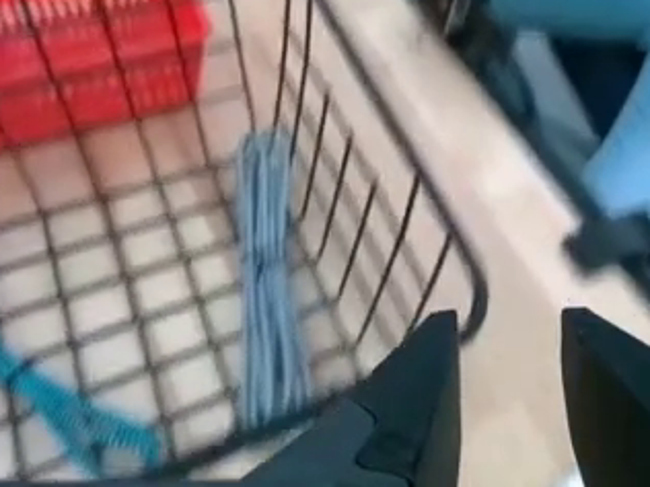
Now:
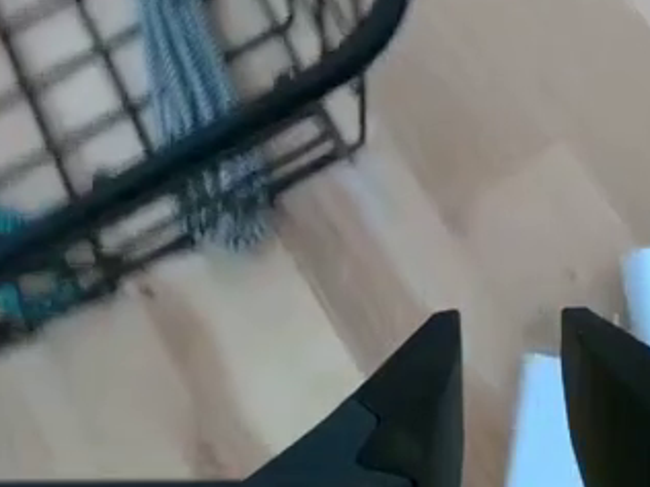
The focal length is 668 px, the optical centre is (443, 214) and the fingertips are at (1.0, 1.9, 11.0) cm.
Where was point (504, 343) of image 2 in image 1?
out of view
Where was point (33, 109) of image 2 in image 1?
[140, 336]
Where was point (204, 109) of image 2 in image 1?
[282, 349]
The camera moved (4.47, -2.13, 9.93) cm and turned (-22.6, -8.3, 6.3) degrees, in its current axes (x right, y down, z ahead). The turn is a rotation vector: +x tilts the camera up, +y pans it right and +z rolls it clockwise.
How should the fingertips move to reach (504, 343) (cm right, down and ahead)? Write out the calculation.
In image 1: out of view, so can't triangulate
Depth ≈ 20.1 cm
Right of the camera = (x - centre x) × depth / focal length = (504 - 443) × 20.1 / 668 = 1.8 cm
Down from the camera = (y - centre y) × depth / focal length = (343 - 214) × 20.1 / 668 = 3.9 cm
From the fingertips = (right, down, depth) - fingertips = (1.8, 3.9, 20.1) - (1.0, 1.9, 11.0) = (0.8, 2.0, 9.1) cm
If I closed now, would that point be between the fingertips? no
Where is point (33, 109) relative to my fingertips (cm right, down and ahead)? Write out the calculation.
In image 1: (140, 336)
Lens distortion: small
Corrected for the turn = (140, 336) rotated by (22.6, 8.3, -6.3) degrees = (251, 96)
Disparity in x = 251 - 33 = 218 px
Pixels from centre = 251 - 443 = -192 px
Depth = (focal length × move right - pixels from centre × move ahead) / disparity = (668 × 4.47 - (-192) × 9.93) / 218 = (2985.96 - (-1906.56)) / 218 = 4892.52 / 218 = 22.4 cm
Right of the camera ≈ -13.9 cm
Down from the camera ≈ -3.5 cm
From the fingertips = (right, down, depth) - fingertips = (-13.9, -3.5, 22.4) - (1.0, 1.9, 11.0) = (-14.9, -5.4, 11.4) cm
If I closed now, would that point be between the fingertips? no
